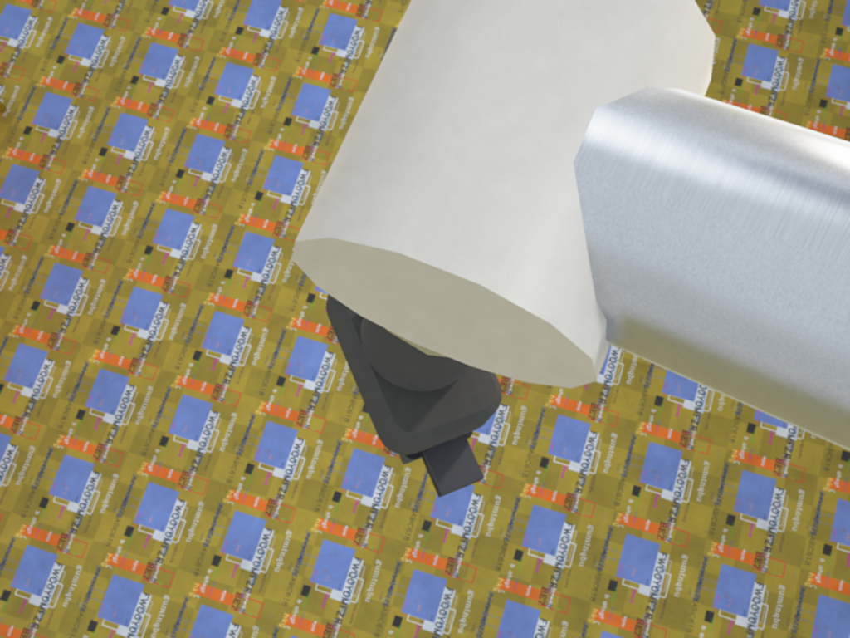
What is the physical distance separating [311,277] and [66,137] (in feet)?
5.079

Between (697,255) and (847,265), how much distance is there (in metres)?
0.033

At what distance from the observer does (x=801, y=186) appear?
0.213 metres

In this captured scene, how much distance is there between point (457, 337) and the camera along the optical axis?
278 millimetres

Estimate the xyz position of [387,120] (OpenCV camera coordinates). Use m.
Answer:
(-0.010, -0.053, 0.240)

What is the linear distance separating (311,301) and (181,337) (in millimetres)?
233

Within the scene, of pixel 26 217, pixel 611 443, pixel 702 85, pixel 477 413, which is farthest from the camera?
pixel 26 217

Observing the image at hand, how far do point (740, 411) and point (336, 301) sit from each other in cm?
122.1

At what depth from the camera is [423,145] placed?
23.1 cm

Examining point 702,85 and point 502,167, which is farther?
point 702,85

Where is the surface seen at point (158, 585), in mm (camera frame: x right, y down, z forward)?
(-429, 429, 1440)

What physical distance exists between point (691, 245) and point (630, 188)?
2.1 cm

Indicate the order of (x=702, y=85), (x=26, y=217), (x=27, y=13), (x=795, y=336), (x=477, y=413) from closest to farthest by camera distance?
1. (x=795, y=336)
2. (x=702, y=85)
3. (x=477, y=413)
4. (x=26, y=217)
5. (x=27, y=13)

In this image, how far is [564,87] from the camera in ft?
0.758

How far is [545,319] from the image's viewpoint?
224 mm

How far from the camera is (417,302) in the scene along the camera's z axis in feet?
0.847

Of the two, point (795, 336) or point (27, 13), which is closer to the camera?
point (795, 336)

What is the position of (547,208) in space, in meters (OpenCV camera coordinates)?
(0.031, -0.028, 0.226)

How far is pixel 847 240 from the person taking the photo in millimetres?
205

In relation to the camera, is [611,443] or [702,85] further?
[611,443]

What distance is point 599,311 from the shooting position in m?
0.239

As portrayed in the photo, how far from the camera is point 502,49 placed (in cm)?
23.4

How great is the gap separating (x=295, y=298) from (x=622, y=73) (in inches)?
53.16
